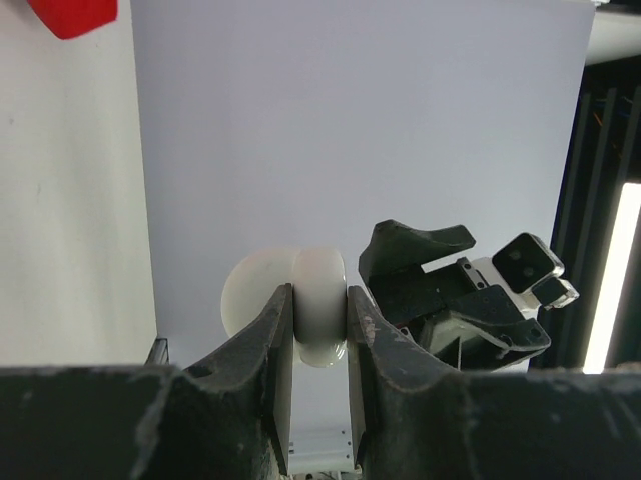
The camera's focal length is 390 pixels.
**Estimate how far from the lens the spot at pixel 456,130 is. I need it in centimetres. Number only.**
83.8

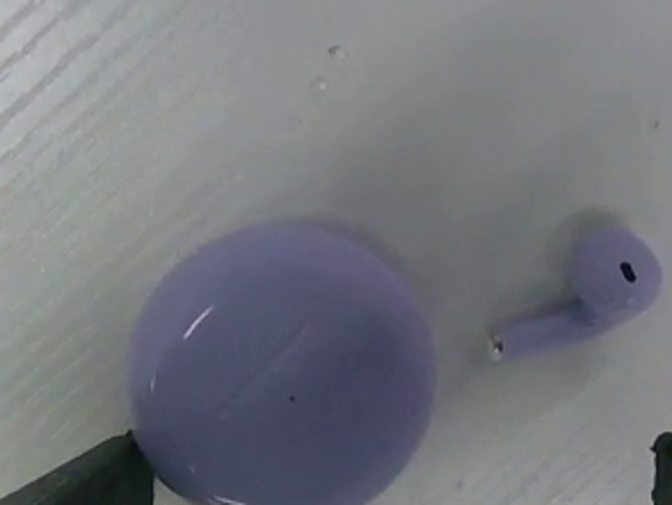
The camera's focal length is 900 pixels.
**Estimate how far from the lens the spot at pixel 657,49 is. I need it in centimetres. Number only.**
15.5

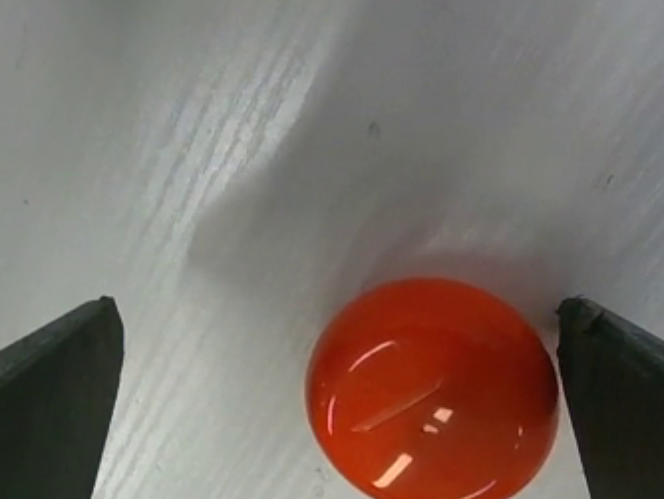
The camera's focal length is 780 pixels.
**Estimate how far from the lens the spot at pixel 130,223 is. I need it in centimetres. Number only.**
16.7

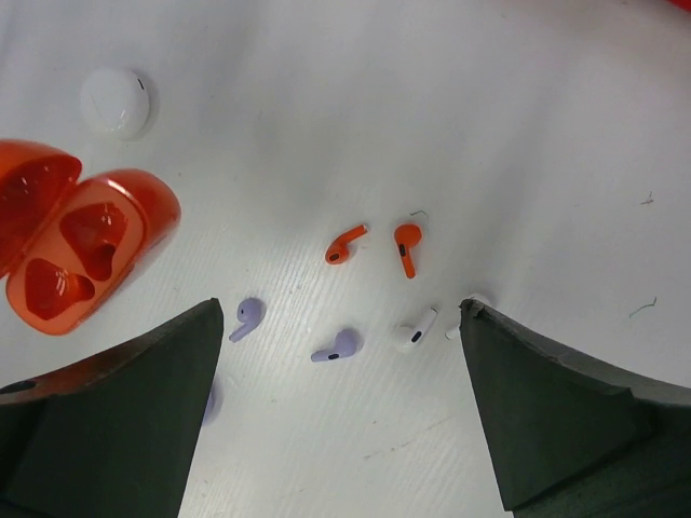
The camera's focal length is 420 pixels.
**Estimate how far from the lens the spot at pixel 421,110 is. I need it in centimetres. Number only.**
25.3

